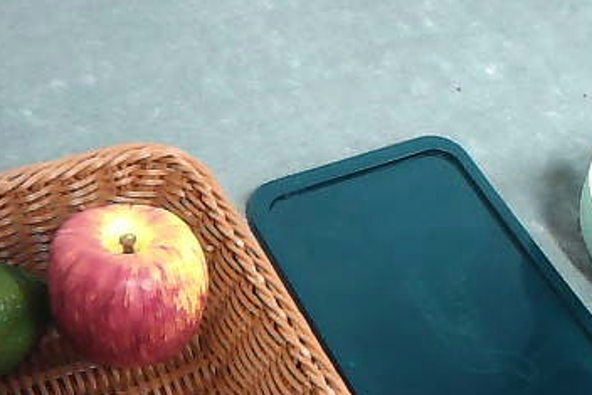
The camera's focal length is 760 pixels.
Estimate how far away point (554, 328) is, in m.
0.469
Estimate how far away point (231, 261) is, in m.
0.377
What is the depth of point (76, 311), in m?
0.335
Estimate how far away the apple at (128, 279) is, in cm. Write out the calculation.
Real size ~ 7.6 cm
Edge pixels: (128, 204), (128, 367)
Size in pixels = 367 - 204 = 163 px
Depth = focal length * real size / size in pixels = 760 * 7.6 / 163 = 35.4 cm
